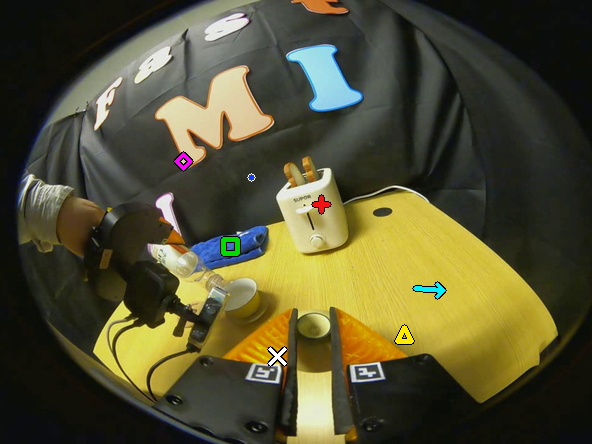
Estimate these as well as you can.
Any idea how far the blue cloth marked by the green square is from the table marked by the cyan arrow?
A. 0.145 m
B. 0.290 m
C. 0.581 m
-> C
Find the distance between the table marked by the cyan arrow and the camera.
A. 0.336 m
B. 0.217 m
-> B
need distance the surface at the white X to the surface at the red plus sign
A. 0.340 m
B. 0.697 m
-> A
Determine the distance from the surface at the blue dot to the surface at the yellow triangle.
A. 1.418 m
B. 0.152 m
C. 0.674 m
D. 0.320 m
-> C
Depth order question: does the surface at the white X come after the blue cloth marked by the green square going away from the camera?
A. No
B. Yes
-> A
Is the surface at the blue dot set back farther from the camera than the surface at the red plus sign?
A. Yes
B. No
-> A
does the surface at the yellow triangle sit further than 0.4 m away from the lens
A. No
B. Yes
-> A
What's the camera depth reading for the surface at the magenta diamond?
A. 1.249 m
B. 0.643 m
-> B
